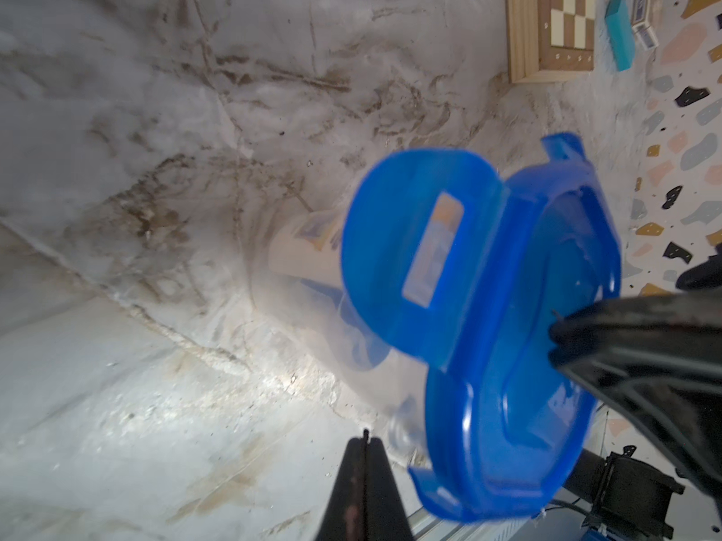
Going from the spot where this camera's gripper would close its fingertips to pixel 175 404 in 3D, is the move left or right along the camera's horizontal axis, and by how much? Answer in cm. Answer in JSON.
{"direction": "left", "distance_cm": 9.8}

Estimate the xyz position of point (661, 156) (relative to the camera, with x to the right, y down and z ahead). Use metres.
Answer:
(0.581, -0.207, 0.579)

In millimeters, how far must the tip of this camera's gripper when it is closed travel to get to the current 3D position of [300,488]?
151

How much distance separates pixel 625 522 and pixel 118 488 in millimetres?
518

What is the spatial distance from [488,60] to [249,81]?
221 mm

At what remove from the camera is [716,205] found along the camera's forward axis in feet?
1.727

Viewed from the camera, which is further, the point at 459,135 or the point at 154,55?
the point at 459,135

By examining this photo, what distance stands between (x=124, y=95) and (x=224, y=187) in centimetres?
4.9

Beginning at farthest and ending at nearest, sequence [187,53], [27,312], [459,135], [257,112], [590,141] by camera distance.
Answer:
1. [590,141]
2. [459,135]
3. [257,112]
4. [187,53]
5. [27,312]

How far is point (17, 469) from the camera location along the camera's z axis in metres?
0.125

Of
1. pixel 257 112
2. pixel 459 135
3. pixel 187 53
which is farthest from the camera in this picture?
pixel 459 135

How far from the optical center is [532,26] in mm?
269

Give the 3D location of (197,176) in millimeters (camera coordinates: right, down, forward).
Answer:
(-80, -43, 153)

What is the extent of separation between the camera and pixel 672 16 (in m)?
0.563

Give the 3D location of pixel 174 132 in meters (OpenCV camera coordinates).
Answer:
(-0.087, -0.060, 0.146)

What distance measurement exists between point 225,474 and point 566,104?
487 millimetres

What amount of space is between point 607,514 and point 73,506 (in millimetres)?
530

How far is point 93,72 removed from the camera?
12.9 centimetres

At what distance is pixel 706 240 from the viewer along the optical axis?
535mm

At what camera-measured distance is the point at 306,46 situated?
0.178m

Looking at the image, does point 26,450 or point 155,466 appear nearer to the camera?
point 26,450

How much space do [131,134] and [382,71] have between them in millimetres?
153

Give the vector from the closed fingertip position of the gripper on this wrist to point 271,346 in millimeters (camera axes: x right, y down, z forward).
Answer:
(-57, -10, 90)

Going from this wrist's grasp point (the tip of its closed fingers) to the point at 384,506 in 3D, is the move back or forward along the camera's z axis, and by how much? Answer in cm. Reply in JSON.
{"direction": "back", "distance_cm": 2.9}

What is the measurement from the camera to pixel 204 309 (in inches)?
6.32

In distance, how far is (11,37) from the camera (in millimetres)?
116

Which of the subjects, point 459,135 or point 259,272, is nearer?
point 259,272
